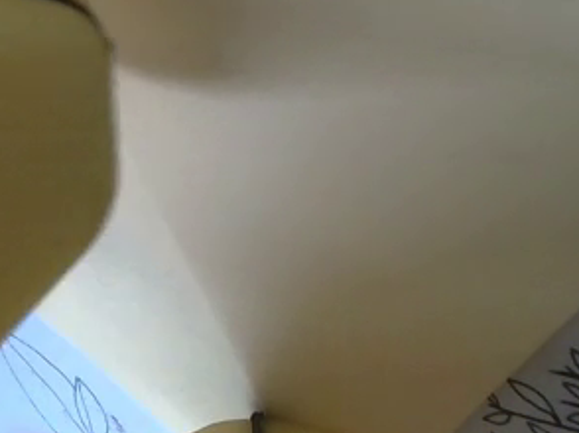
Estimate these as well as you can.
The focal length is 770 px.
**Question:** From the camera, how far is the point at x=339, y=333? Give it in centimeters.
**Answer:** 8.1 cm, roughly.

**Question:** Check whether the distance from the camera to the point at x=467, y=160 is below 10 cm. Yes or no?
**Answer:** Yes.

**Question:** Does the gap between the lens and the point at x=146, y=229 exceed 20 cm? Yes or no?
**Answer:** No.

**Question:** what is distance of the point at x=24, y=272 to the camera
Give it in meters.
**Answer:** Approximately 0.045 m.

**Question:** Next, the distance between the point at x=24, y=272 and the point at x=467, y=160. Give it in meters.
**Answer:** My estimate is 0.037 m.

